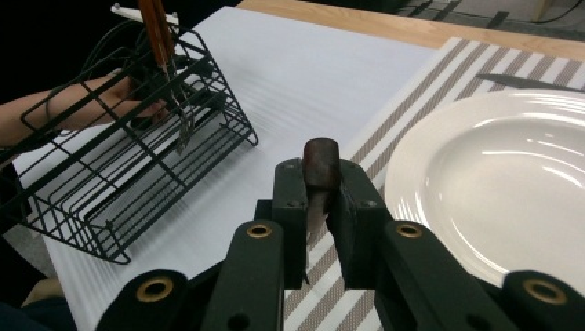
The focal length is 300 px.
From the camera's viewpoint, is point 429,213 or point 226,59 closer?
point 429,213

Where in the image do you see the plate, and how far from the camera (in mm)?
(504, 179), 250 mm

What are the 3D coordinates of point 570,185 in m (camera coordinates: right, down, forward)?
(0.218, 0.016, 0.234)

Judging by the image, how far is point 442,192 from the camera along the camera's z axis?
0.828 feet

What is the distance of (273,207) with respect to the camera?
76 mm

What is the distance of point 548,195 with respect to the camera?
0.767 ft

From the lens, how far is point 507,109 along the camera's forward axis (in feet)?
0.865

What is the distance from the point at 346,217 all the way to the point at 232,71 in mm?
454

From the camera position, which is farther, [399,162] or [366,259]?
[399,162]

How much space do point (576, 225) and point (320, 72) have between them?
317 mm

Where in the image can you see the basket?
[104,186]

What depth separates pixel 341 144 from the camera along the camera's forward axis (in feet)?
1.088

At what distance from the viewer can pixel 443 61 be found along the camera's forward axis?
1.206 ft

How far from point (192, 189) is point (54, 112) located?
19.0 centimetres

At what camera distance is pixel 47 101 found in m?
0.350

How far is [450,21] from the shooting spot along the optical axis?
149.8 cm

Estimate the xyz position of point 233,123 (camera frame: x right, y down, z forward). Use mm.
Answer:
(-78, -56, 403)
